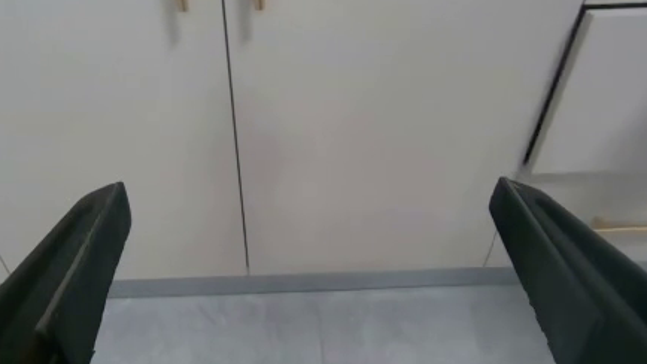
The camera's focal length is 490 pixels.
which of the spot at (148, 158) and the spot at (418, 236) does the camera see from farther away
Answer: It would be the spot at (418, 236).
Ranking the spot at (149, 149) and the spot at (154, 35) by distance from the camera, which comes out farther?
Answer: Farther: the spot at (149, 149)
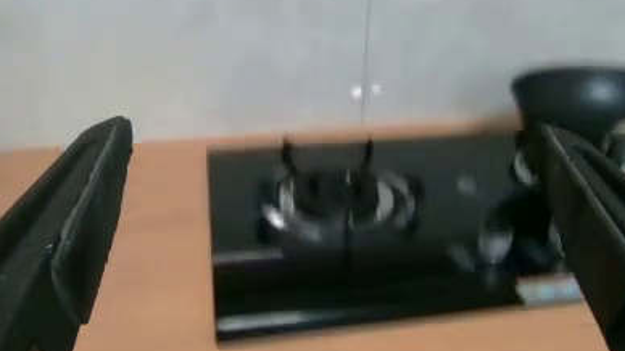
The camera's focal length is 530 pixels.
which of the spot at (264, 60) and the spot at (374, 337) does the camera see from farther away
Answer: It would be the spot at (264, 60).
Ranking the spot at (120, 61) and the spot at (469, 78) by distance from the camera, which comes out farther?
Answer: Farther: the spot at (469, 78)
